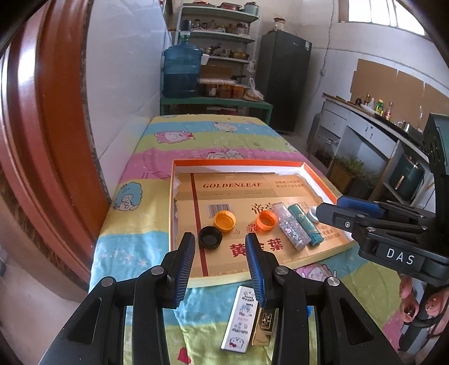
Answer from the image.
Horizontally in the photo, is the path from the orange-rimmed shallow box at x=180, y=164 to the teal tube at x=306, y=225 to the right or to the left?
right
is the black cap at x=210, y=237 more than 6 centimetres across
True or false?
false
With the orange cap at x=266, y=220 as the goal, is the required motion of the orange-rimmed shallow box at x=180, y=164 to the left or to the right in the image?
right
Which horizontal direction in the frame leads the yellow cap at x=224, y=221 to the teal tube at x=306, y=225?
right
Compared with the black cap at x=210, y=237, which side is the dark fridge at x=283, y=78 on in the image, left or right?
right
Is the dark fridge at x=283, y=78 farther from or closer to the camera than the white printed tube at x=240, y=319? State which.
farther
